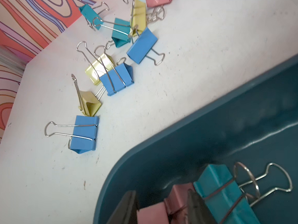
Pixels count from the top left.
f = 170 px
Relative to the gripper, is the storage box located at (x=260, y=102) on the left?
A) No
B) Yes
A) No
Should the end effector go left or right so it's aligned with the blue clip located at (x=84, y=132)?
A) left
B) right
A) left
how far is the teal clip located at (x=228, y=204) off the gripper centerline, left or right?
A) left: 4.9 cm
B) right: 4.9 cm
B) right: 4.9 cm
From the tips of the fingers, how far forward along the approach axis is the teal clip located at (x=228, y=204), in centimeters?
1.8 cm
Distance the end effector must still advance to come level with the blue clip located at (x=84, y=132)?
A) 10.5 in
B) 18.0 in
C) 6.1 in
C) 6.1 in
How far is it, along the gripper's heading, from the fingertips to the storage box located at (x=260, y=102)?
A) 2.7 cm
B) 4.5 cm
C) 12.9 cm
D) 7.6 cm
B) 4.5 cm
